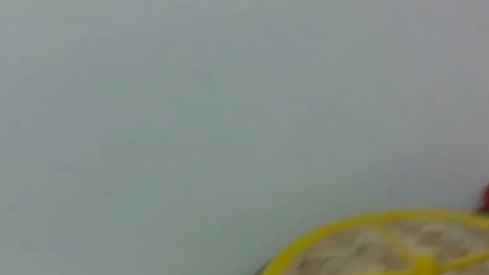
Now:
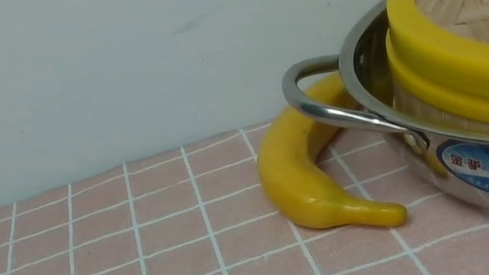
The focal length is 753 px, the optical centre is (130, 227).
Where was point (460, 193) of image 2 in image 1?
out of view
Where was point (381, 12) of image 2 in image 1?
out of view
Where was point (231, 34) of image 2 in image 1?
out of view
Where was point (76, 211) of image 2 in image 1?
out of view
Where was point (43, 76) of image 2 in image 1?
out of view
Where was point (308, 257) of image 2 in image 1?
out of view
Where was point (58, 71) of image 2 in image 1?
out of view
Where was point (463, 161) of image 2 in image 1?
out of view
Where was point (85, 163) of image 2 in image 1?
out of view
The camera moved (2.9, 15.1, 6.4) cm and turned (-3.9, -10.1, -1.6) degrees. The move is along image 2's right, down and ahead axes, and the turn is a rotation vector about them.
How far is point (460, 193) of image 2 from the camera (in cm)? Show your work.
Match in image 1: out of view, so can't triangulate
Estimated depth ≈ 39.0 cm
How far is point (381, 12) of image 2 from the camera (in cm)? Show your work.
Match in image 1: out of view, so can't triangulate
Estimated depth ≈ 46.5 cm
